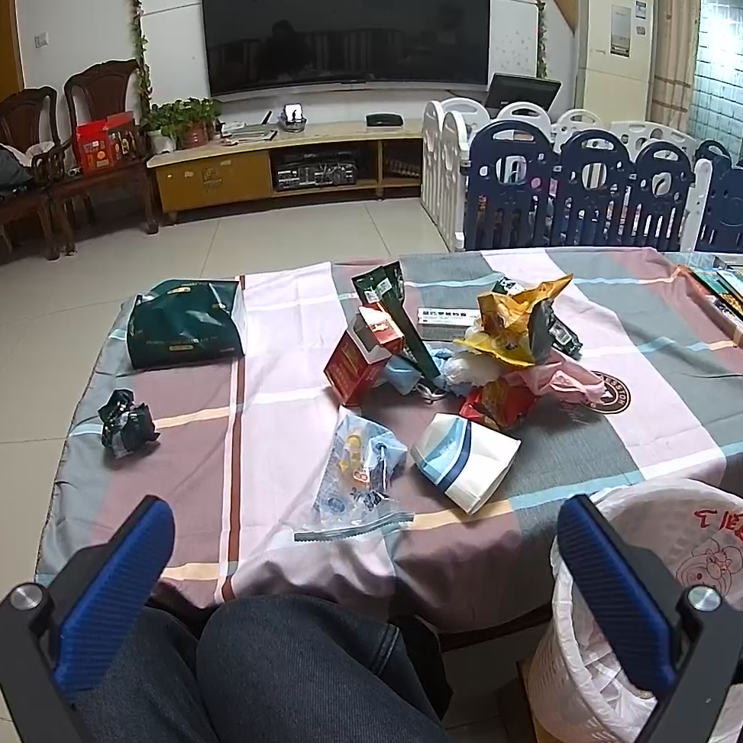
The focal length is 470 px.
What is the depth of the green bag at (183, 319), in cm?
60.6
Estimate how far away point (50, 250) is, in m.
2.17
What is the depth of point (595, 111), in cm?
228.1
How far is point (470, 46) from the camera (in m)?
2.29
